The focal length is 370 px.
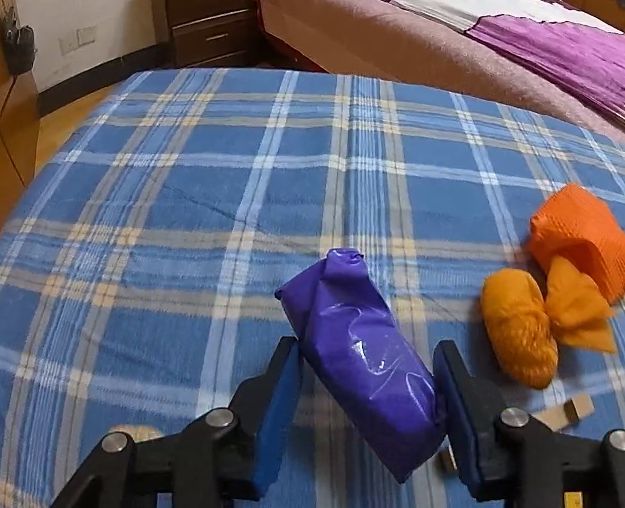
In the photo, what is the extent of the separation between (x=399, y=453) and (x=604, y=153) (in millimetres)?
358

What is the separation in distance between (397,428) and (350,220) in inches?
4.98

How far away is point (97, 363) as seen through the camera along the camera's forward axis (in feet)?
0.478

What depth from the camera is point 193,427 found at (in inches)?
3.00

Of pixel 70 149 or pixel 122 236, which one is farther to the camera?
pixel 70 149

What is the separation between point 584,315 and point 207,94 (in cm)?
31.2

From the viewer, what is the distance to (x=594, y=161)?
0.261 m

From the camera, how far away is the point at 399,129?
0.261m

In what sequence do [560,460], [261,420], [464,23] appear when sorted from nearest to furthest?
[560,460], [261,420], [464,23]

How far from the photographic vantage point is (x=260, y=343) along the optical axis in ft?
0.512

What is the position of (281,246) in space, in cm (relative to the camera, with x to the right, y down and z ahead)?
(-1.6, -0.4, 18.9)

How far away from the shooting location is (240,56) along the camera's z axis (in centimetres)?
146.2

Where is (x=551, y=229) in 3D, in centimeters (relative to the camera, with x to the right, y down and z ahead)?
(12.4, -1.3, 16.4)

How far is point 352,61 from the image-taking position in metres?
1.019

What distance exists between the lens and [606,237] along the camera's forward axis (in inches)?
5.97

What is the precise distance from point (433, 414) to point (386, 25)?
40.06 inches

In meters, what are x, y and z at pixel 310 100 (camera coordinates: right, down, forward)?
(-0.005, -0.123, 0.282)

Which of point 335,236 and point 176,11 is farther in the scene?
point 176,11

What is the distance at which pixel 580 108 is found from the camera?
55.9cm

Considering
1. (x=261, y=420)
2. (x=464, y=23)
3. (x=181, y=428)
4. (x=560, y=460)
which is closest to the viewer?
(x=560, y=460)

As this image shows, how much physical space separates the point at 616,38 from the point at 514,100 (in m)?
1.158

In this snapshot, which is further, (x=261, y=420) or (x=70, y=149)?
(x=70, y=149)

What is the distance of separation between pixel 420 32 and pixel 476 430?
37.74 inches
